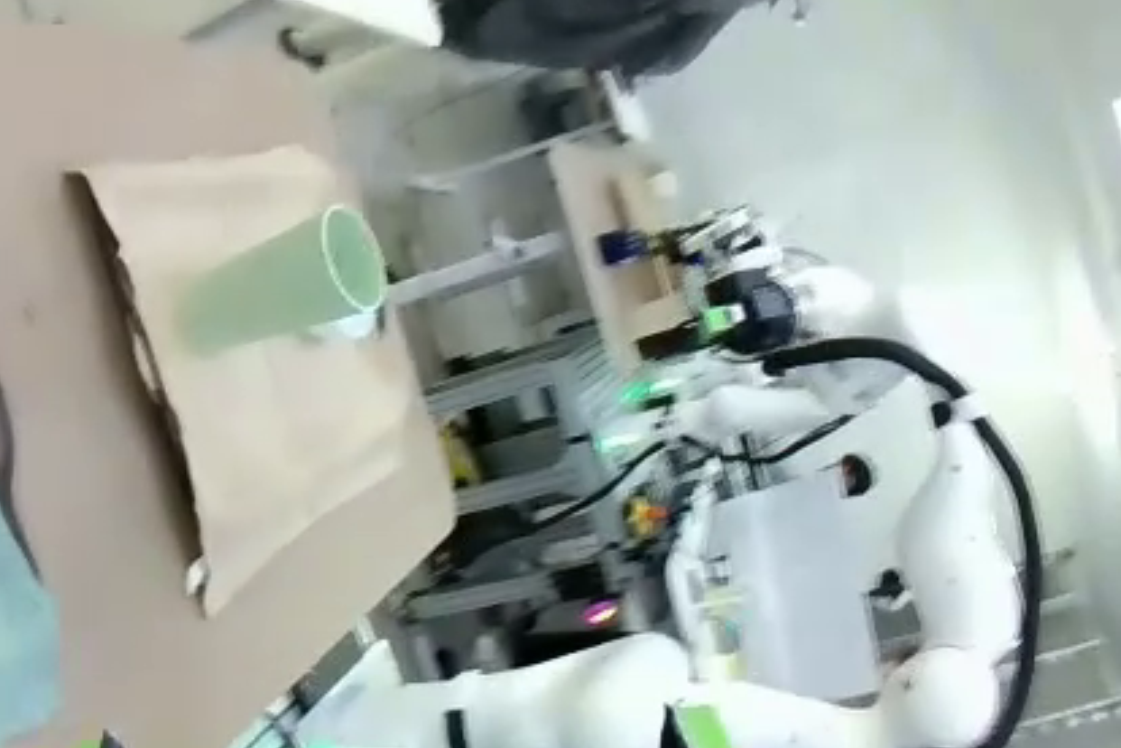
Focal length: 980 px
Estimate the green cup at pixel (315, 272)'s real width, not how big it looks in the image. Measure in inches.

3.0 in

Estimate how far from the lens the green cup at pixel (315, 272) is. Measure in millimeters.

727 mm

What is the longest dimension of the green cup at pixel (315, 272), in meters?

0.173 m

